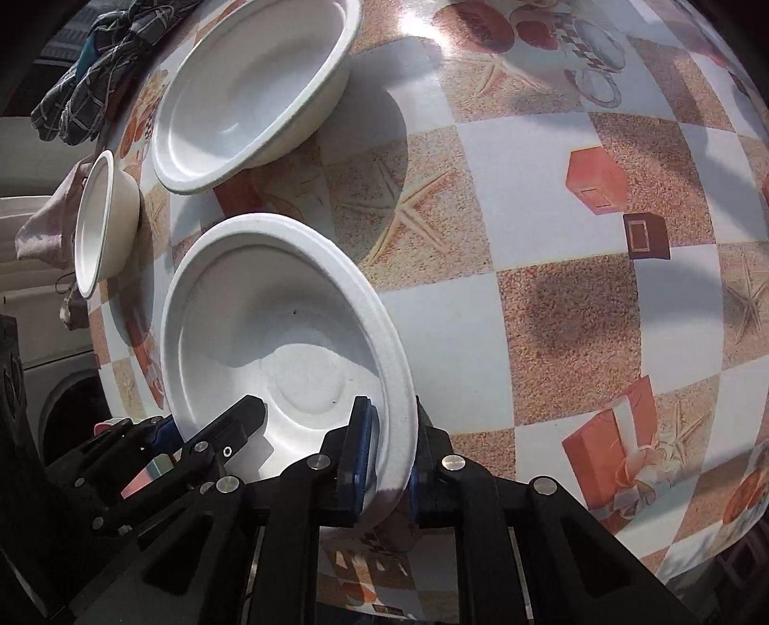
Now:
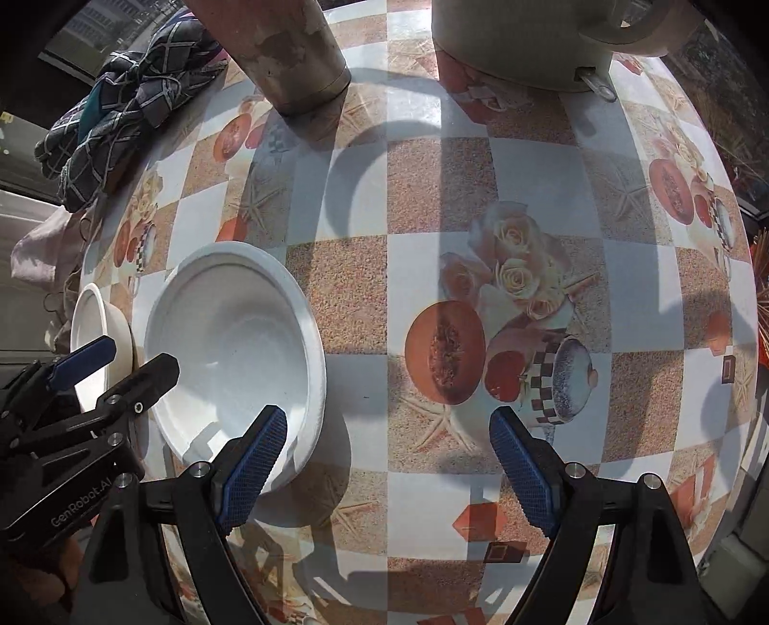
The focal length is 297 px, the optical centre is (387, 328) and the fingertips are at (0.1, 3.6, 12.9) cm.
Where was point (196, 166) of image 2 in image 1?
[201, 40]
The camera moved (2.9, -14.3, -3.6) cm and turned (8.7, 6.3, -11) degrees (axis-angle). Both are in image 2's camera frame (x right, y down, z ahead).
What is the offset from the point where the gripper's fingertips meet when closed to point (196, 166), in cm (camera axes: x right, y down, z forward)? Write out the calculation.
In image 1: (201, 40)
Lens distortion: too large to triangulate
Depth: about 19.6 cm
Right of the camera: about -17.0 cm
Down from the camera: about -14.5 cm
Offset = (right, down, depth) - fingertips = (-17.0, -14.5, 19.6) - (0.1, 3.6, 12.9) = (-17.1, -18.1, 6.7) cm
Would the fingertips close on that exact spot? no
